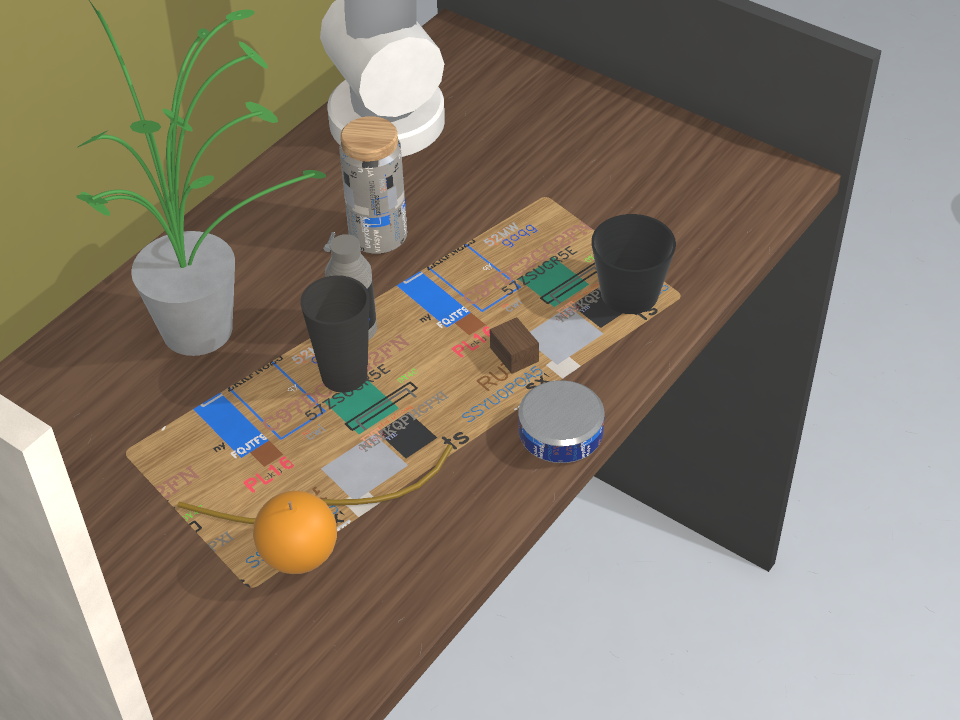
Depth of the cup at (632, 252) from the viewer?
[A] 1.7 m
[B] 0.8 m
A
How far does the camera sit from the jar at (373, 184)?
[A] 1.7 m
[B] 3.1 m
A
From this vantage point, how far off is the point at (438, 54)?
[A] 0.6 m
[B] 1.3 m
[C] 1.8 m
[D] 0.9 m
C
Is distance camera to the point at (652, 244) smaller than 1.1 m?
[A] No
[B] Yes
A
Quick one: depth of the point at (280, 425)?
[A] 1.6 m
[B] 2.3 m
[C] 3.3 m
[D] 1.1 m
A
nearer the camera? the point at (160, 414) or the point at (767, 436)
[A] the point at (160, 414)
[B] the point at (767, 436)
A
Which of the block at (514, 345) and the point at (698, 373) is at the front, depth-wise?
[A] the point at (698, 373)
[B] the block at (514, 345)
B
